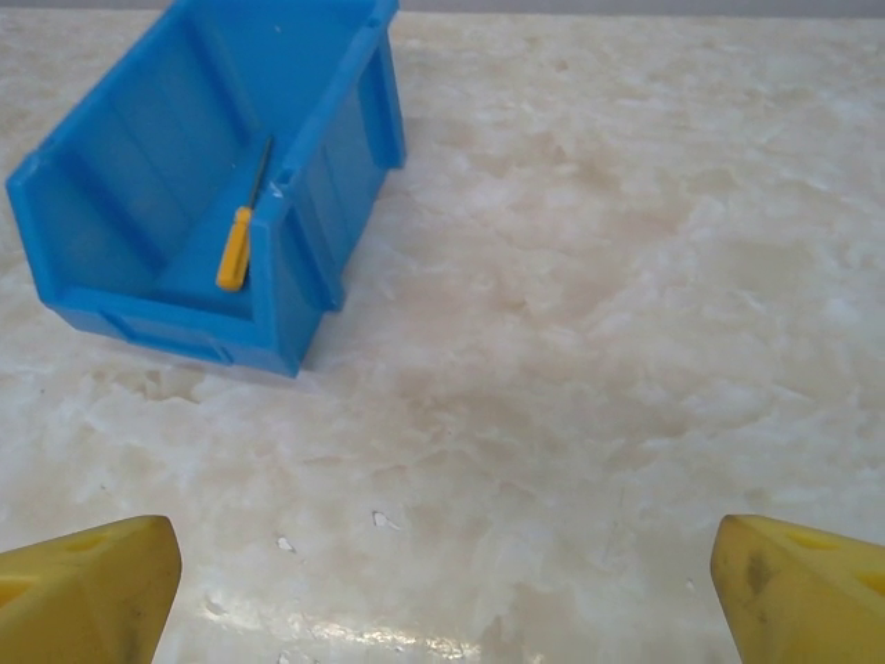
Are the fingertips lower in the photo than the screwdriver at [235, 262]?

Yes.

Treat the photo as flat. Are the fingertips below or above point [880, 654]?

The fingertips appear above point [880, 654] in the photo.

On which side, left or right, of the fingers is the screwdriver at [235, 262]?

left

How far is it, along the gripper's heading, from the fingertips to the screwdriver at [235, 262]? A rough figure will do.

The screwdriver at [235, 262]: 11 in.

